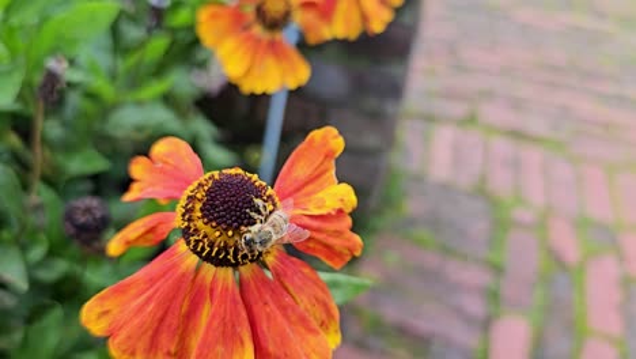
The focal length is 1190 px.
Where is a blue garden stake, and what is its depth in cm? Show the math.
Location: (275, 120)
Edges: (264, 180), (292, 25)
Span in pixels = sqrt((292 - 264)**2 + (180 - 25)**2) = 158 px
True span ~ 6.5 cm
Depth = focal length * true span / span in pixels = 1190 * 6.5 / 158 = 49.0 cm
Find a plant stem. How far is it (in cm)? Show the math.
Location: (37, 147)
Edges: (33, 199), (38, 97)
Span in pixels = sqrt((38 - 33)**2 + (199 - 97)**2) = 102 px
True span ~ 3.4 cm
Depth = focal length * true span / span in pixels = 1190 * 3.4 / 102 = 39.7 cm
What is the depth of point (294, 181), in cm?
32.8
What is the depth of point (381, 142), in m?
0.670
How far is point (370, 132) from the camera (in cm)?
66.2
